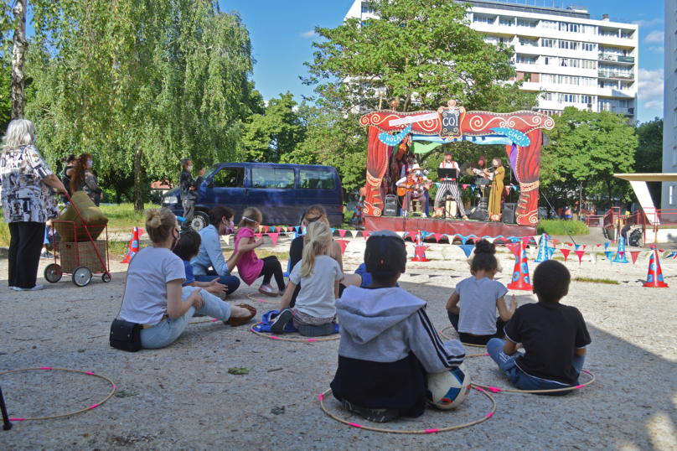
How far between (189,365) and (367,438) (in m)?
1.74

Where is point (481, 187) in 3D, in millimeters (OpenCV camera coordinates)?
(4711, -1257, 16906)

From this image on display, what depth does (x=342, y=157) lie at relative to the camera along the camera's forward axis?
2819 centimetres

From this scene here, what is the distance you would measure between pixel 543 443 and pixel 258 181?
1389 centimetres

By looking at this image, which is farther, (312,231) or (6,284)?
(6,284)

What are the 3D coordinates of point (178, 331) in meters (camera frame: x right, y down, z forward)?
(-1.35, 0.90, 4.34)

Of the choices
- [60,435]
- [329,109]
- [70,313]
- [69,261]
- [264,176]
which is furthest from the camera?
[329,109]

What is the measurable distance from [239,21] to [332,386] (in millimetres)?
21791

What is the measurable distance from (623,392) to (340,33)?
24343mm

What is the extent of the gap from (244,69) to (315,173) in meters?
7.53

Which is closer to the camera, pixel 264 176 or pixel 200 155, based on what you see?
pixel 264 176

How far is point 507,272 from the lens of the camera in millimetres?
10227

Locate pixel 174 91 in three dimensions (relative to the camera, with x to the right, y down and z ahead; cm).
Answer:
(-637, -519, 1992)

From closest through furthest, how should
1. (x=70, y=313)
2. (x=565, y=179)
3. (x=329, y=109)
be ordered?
(x=70, y=313)
(x=329, y=109)
(x=565, y=179)

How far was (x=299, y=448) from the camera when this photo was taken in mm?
2631

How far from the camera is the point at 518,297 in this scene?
7.35 meters

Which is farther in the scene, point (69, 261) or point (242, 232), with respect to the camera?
point (69, 261)

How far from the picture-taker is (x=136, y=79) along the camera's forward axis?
11.8 m

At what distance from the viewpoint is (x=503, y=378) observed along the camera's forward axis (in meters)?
3.78

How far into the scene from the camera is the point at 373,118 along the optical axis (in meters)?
17.1

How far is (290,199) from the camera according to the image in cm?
1616

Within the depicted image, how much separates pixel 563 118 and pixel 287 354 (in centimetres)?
4895

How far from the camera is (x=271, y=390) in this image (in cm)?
346
